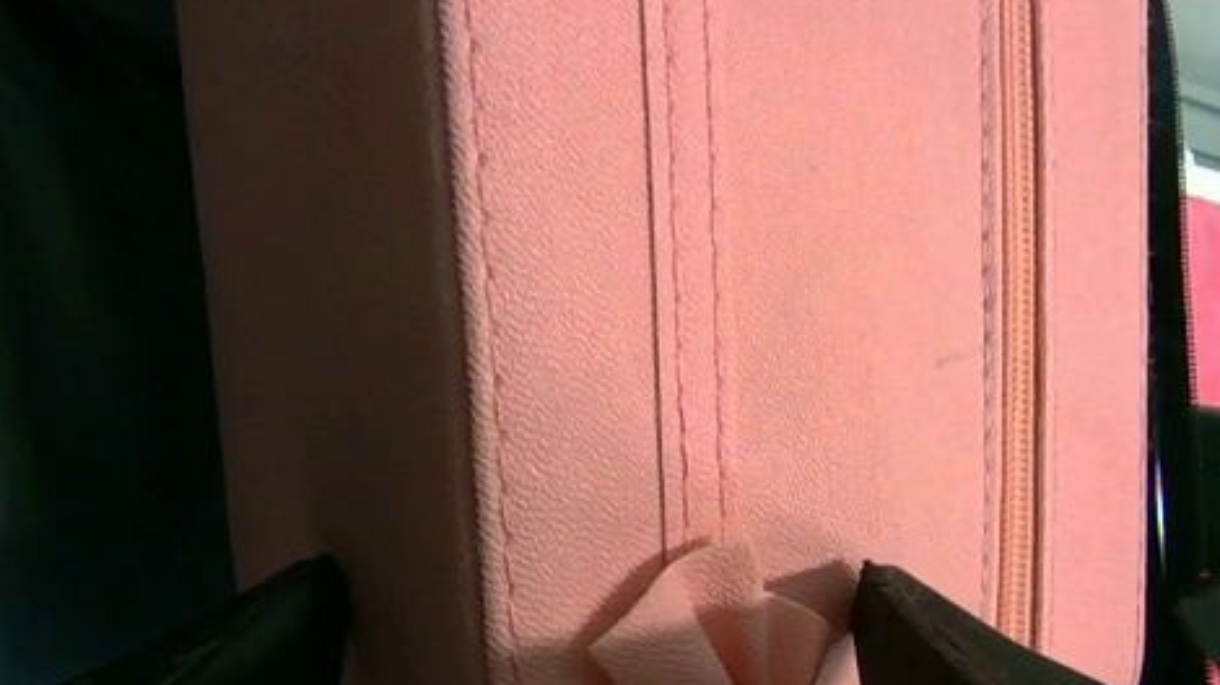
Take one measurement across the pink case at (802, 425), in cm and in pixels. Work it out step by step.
True span ~ 17.1 cm
Endpoints: (221, 425), (1146, 425)
Span in pixels = 1146 - 221 = 925 px
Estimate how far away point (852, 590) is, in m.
0.15
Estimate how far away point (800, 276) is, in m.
0.14
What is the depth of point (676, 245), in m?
0.13
